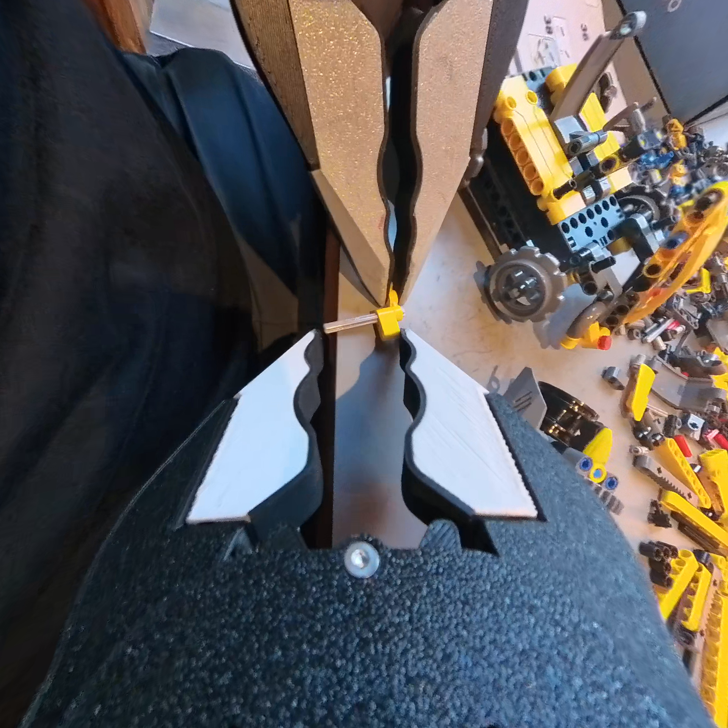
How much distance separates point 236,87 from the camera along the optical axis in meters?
0.24

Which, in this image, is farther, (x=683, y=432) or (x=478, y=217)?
(x=683, y=432)

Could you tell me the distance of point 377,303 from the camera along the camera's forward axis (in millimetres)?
147

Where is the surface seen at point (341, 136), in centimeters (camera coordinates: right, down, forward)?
(-0.7, -7.4, 9.9)

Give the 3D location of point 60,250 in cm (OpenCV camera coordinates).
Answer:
(-7.0, -2.6, 7.1)

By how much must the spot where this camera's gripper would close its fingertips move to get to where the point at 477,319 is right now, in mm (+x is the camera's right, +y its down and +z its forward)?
(65, -11, 19)

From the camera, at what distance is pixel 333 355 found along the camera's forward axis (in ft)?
0.47

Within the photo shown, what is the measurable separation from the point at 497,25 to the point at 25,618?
0.737ft

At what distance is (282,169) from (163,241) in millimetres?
182

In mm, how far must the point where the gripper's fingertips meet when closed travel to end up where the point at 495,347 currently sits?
78

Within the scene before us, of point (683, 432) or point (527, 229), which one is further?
point (683, 432)

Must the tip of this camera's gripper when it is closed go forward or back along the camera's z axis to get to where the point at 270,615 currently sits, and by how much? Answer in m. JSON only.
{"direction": "back", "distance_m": 0.108}

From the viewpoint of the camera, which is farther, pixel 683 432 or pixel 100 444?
pixel 683 432

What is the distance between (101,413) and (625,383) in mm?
263

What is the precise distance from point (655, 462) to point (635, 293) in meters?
0.12

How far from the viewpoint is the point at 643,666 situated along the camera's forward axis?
0.04 m

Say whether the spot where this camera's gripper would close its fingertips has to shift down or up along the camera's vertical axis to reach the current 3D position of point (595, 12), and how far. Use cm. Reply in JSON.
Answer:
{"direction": "up", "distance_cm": 26.8}

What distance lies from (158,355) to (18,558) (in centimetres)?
6.0

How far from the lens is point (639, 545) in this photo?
0.19m

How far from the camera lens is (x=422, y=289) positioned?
162 mm

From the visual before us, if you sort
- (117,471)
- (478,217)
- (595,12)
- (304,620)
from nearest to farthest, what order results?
(304,620) < (117,471) < (478,217) < (595,12)

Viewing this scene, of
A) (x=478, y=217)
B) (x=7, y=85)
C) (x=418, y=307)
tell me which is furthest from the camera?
(x=478, y=217)

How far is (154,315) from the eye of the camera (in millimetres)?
93

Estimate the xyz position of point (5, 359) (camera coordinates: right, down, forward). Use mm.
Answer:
(-72, -1, 61)

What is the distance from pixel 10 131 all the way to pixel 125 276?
33 millimetres

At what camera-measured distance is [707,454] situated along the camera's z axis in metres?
0.22

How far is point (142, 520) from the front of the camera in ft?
0.20
